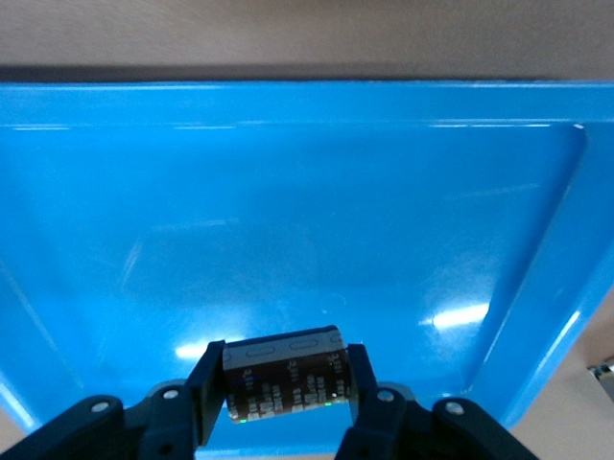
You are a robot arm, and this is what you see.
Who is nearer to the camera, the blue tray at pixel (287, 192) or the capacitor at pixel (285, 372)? The capacitor.
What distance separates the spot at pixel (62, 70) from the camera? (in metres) 0.140 metres.
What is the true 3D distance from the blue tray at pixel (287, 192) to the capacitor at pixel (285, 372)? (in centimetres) 8.2 centimetres.
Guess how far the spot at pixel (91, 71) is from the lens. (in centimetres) 14.1 centimetres.
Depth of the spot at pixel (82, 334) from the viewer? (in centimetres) 22.6 centimetres.
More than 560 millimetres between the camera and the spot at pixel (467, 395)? No.
